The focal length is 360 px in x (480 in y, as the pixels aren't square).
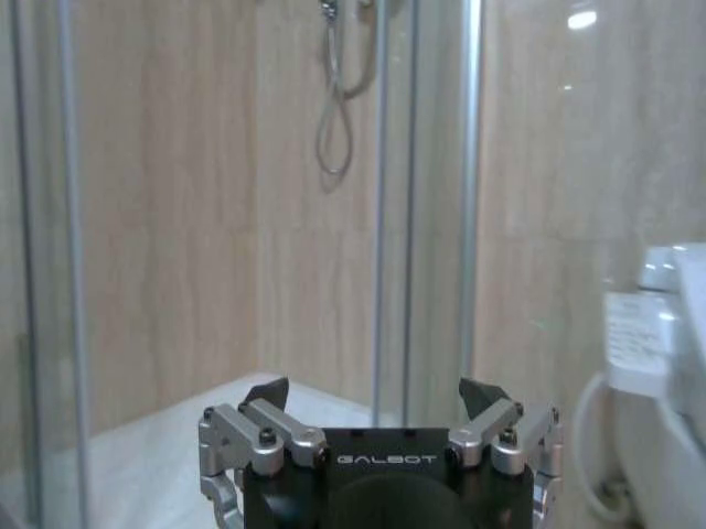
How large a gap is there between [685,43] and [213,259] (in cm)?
142.1

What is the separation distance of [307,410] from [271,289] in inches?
15.45

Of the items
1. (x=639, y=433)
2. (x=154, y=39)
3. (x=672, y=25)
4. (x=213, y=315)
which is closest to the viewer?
(x=639, y=433)

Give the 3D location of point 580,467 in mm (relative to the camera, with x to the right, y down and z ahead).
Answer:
(448, 297, 715)

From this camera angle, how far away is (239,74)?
1.40m

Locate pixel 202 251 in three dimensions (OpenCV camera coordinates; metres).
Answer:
(-0.559, -0.051, 1.294)

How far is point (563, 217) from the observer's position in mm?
938

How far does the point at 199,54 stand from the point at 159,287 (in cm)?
62.2

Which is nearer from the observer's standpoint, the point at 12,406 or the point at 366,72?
the point at 12,406

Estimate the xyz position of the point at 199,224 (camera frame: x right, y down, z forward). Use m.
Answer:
(-0.564, -0.125, 1.278)

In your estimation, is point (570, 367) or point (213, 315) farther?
point (213, 315)

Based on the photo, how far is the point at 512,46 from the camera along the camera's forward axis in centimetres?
98.8

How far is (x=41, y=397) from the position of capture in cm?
90.4

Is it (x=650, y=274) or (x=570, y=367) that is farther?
(x=570, y=367)

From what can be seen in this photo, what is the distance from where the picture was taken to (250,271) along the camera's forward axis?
58.17 inches

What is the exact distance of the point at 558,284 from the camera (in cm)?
94.7

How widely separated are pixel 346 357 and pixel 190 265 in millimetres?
603

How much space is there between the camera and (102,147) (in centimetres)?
102.1

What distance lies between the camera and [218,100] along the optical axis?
1.33 m

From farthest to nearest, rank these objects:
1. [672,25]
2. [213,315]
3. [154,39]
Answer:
[213,315] > [154,39] > [672,25]

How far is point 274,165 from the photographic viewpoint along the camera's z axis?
143.5cm

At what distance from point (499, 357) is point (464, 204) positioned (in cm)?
34.5

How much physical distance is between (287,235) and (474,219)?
0.72 meters
